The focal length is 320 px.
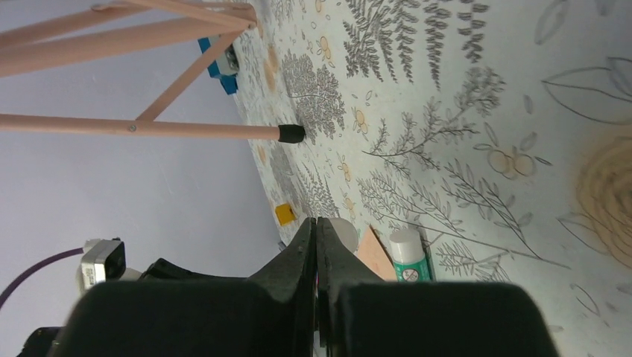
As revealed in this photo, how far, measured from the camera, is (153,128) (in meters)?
0.28

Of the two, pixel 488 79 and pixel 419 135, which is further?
pixel 419 135

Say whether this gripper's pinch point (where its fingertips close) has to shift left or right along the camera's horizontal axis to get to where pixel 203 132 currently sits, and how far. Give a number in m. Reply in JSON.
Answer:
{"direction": "left", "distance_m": 0.106}

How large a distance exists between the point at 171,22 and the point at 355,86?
0.19 meters

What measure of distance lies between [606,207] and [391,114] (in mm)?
105

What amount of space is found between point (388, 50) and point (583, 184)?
104 mm

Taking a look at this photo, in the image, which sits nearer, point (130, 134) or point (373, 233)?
point (373, 233)

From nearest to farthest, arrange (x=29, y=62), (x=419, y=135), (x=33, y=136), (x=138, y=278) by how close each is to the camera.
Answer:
(x=419, y=135)
(x=29, y=62)
(x=138, y=278)
(x=33, y=136)

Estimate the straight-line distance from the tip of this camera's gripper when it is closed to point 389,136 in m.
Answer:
0.07

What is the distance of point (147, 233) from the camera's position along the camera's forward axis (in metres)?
0.79

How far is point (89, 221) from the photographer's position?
2.431 ft

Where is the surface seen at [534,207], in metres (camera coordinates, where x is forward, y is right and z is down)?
(0.114, 0.077, 0.009)

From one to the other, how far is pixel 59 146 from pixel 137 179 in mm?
170

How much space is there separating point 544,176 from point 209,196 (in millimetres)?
811

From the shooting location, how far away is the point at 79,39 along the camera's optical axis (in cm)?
25.9

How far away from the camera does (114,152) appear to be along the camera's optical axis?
2.443 feet

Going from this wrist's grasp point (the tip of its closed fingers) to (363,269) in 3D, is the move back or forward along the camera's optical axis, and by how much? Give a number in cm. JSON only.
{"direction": "back", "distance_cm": 6.6}

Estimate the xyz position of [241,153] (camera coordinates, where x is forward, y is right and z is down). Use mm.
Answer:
(849, -203, -75)

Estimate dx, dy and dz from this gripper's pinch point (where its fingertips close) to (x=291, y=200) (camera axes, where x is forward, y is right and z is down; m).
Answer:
(0.373, -0.045, 0.011)

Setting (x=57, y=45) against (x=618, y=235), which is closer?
(x=618, y=235)

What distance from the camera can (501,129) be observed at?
11.6cm

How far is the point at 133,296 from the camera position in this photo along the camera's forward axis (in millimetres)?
32

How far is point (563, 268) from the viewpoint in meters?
0.11

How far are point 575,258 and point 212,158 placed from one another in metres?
0.81

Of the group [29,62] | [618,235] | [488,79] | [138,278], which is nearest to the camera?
[618,235]

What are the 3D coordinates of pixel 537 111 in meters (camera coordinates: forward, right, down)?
(0.102, 0.070, -0.022)

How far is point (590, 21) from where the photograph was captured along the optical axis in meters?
0.08
